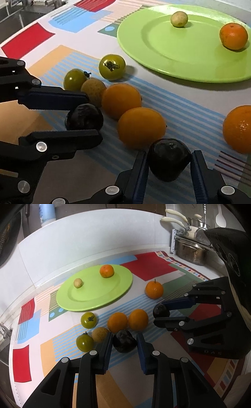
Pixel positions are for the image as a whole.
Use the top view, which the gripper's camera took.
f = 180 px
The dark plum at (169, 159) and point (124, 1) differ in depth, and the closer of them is the dark plum at (169, 159).
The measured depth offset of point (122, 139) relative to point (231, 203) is 8.0 cm.
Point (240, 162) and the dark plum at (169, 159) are 7.3 cm apart.
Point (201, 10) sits 28.4 cm from the camera.
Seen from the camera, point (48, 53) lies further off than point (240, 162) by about 14.4 cm.
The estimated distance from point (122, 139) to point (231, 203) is 9.3 cm.
